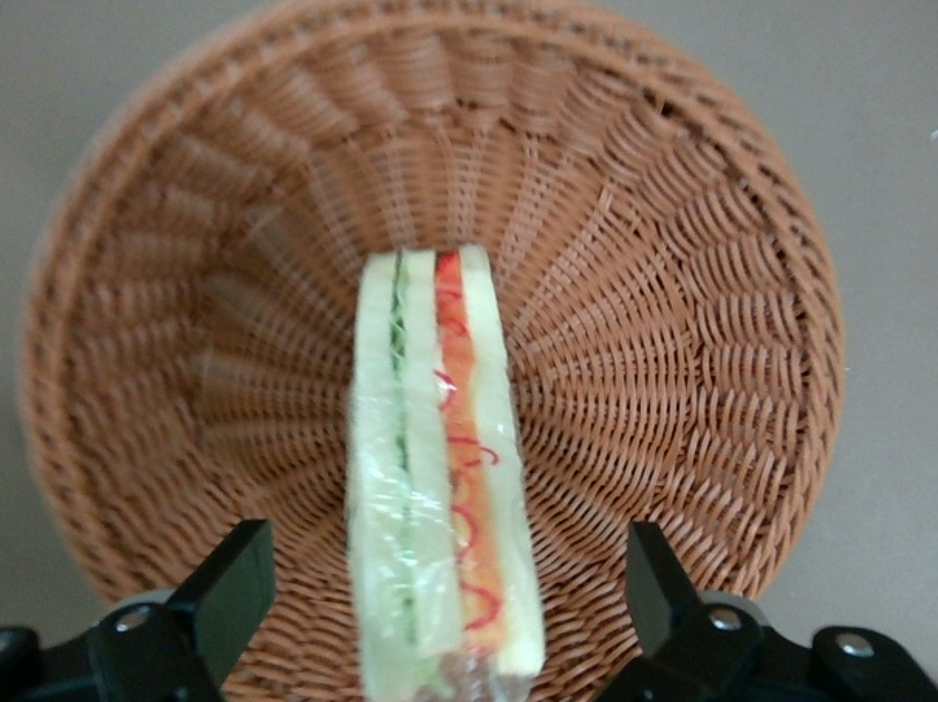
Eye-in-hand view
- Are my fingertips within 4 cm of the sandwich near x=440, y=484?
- Yes.
